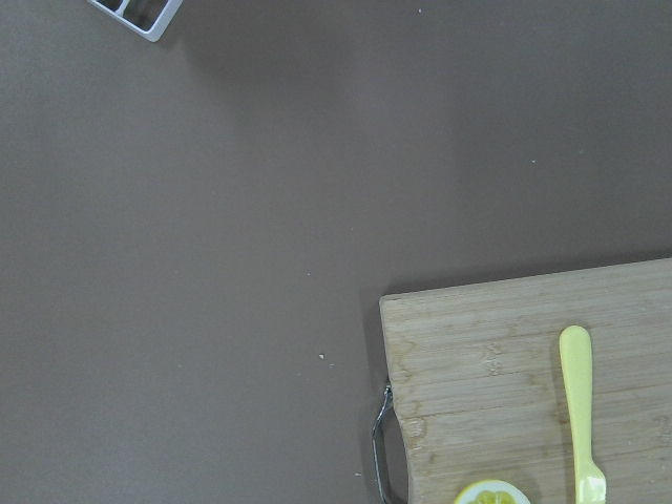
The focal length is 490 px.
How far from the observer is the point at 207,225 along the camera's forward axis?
13.70 inches

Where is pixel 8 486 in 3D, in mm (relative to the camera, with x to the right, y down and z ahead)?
(-236, 167, 349)

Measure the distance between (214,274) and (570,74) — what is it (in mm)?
294

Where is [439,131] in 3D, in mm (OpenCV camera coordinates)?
(74, -88, 350)

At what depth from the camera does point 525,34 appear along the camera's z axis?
13.78 inches

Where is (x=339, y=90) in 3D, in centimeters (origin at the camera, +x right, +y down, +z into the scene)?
(0.2, -11.7, 34.8)

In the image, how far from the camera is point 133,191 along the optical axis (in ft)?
1.135

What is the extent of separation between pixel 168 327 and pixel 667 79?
1.323 ft

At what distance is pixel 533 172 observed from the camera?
0.353 metres

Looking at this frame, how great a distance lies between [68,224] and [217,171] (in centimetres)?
11.2

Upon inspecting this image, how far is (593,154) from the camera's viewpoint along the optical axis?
35.3cm

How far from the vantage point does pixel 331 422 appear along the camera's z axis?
0.354 metres

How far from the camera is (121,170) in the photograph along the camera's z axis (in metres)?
0.345

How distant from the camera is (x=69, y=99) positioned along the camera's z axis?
343 millimetres

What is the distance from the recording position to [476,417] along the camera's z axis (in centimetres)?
34.1

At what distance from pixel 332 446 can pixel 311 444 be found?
15 millimetres

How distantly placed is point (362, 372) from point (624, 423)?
0.616 ft

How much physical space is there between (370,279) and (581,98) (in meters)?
0.201
